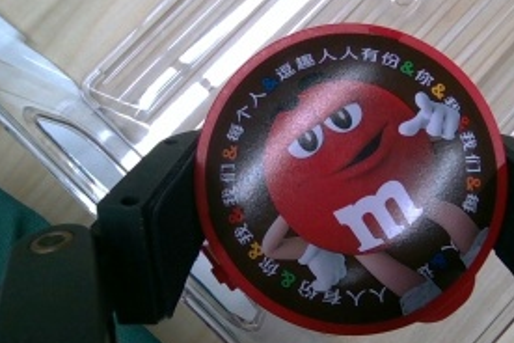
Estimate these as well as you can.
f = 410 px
Can you tell whether the round red candy tin is broader than 2 centimetres?
A: Yes
B: No
A
What distance separates the round red candy tin from the camera?
A: 6.9 centimetres
B: 12.3 centimetres
C: 3.9 centimetres
A
